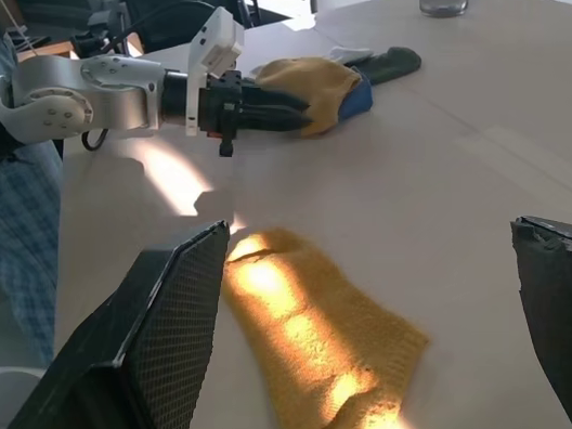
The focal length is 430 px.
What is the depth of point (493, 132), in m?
0.416
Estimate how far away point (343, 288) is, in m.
0.285
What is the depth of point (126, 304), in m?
0.065
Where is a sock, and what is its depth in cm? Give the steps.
Location: (337, 356)
Endpoints: (270, 397), (357, 289)
Span in the image = √((357 − 270)² + (397 − 289)²) = 139 px
Real span ≈ 8.5 cm
Distance = focal length × real span / span in the image = 430 × 8.5 / 139 = 26.3 cm
